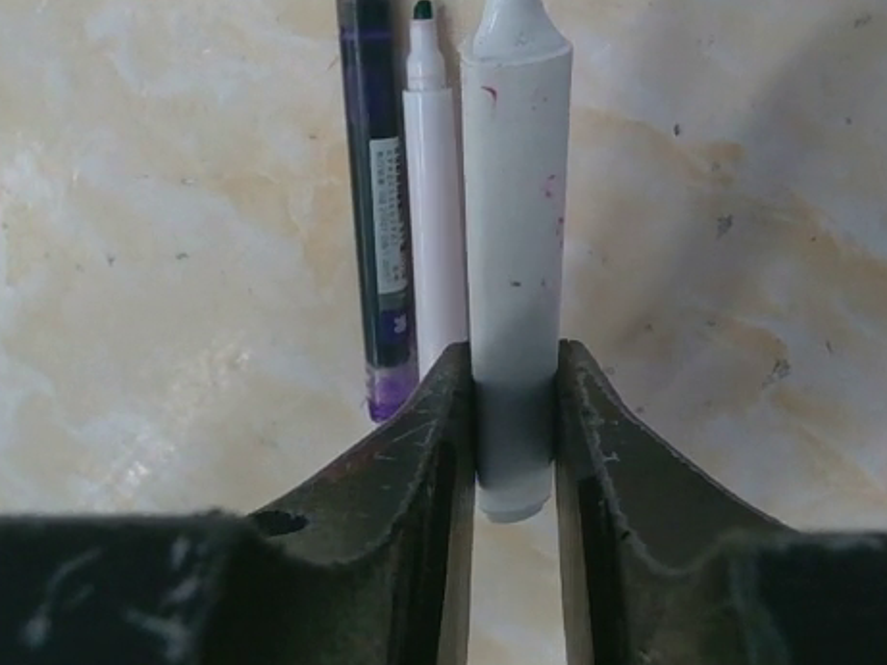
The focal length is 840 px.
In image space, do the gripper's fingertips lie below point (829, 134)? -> yes
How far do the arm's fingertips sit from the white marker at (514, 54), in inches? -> ~2.8 inches
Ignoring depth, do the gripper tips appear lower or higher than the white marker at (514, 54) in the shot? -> lower
